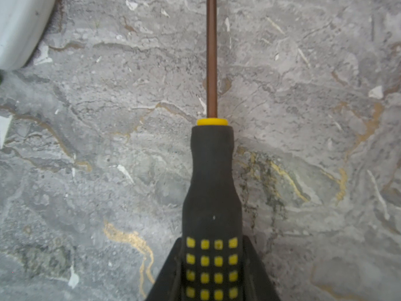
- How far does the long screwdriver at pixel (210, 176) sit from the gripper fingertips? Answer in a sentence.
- The distance from the fingertips to the long screwdriver at pixel (210, 176) is 4.2 cm.
